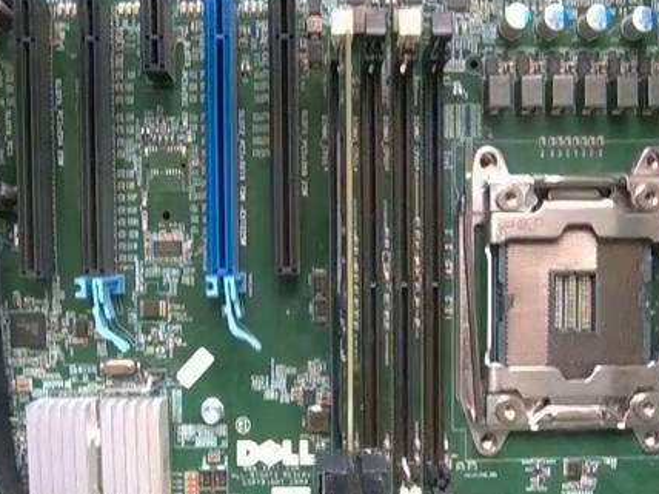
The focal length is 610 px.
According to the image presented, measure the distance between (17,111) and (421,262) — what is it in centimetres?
13.9

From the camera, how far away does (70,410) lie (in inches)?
7.45

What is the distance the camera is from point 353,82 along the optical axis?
7.80 inches

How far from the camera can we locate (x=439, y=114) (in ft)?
0.657

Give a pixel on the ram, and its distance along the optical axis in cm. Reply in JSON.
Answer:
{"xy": [350, 243], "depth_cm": 19.6}

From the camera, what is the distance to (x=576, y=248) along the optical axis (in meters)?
0.202

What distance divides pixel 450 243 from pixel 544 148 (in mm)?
45

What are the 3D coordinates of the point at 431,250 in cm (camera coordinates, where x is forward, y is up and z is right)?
(20.0, -0.1, 3.3)

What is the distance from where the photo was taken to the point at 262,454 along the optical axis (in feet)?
0.657

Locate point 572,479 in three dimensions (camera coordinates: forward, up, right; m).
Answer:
(0.205, -0.079, 0.082)

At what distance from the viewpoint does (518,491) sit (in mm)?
204

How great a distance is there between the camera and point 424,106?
20.0 cm

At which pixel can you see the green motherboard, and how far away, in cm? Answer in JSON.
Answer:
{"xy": [173, 197], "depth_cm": 19.9}

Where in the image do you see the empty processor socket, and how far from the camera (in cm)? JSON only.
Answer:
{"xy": [573, 297], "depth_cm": 20.3}

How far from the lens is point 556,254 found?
202mm

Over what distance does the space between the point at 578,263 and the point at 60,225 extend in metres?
0.171

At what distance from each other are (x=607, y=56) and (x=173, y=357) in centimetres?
17.6
